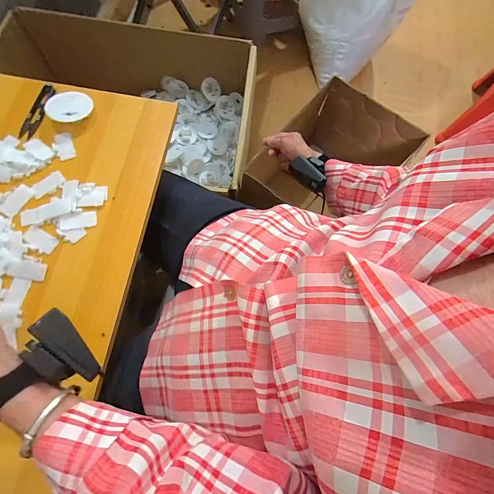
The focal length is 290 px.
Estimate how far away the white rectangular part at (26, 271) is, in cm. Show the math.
Endpoints: (8, 266), (46, 274)
Real span ≈ 5.1 cm
Span in pixels = √((46 − 8)² + (274 − 266)²) = 39 px
Depth = focal length × real span ÷ span in pixels = 290 × 5.1 ÷ 39 = 37.9 cm
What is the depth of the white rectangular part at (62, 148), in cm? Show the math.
Endpoints: (59, 133), (67, 160)
Real span ≈ 4.2 cm
Span in pixels = √((67 − 59)² + (160 − 133)²) = 28 px
Depth = focal length × real span ÷ span in pixels = 290 × 4.2 ÷ 28 = 43.5 cm
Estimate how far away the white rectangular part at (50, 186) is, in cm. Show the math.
Endpoints: (33, 196), (64, 176)
Real span ≈ 5.2 cm
Span in pixels = √((64 − 33)² + (196 − 176)²) = 37 px
Depth = focal length × real span ÷ span in pixels = 290 × 5.2 ÷ 37 = 40.8 cm
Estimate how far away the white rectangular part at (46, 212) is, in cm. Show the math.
Endpoints: (20, 222), (71, 202)
Real span ≈ 7.7 cm
Span in pixels = √((71 − 20)² + (222 − 202)²) = 55 px
Depth = focal length × real span ÷ span in pixels = 290 × 7.7 ÷ 55 = 40.6 cm
